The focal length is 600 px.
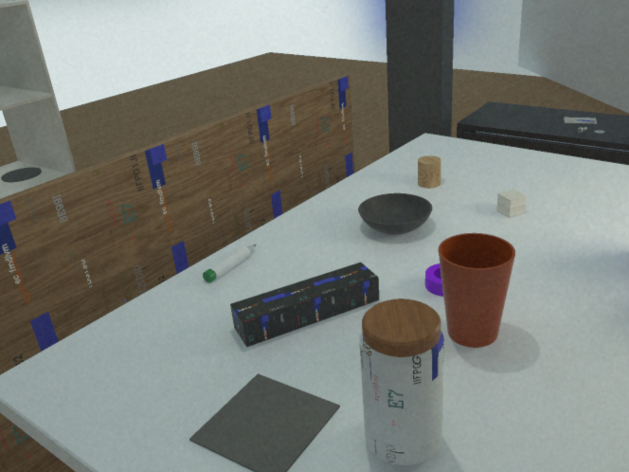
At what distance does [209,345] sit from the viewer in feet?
2.408

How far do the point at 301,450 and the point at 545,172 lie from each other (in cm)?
78.1

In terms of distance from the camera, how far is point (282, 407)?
2.050ft

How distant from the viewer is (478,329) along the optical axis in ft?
2.193

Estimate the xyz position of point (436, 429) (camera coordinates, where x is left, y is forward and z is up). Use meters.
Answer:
(-0.109, 0.535, -0.173)

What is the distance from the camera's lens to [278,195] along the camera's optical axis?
136.0 cm

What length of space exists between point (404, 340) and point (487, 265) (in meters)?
0.256

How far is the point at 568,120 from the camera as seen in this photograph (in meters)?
1.688

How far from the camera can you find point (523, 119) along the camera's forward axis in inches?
68.06

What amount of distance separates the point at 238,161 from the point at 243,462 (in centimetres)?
77.0

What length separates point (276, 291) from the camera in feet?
2.491

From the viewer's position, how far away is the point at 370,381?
1.685 feet

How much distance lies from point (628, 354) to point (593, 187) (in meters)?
0.473

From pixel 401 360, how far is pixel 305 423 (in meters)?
0.161

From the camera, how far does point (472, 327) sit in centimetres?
66.8

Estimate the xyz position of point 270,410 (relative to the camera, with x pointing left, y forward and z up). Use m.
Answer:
(0.045, 0.622, -0.179)

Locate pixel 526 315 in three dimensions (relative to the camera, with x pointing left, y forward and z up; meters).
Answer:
(-0.260, 0.730, -0.097)
